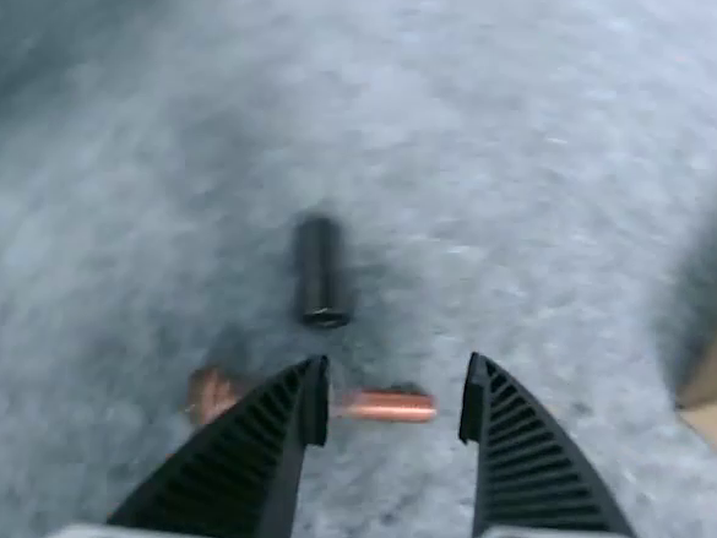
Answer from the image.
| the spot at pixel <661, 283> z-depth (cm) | 21.4 |
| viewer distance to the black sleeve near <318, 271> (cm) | 17.7 |
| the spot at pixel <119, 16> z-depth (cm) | 22.6 |
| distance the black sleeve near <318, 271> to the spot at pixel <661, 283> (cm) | 13.6 |
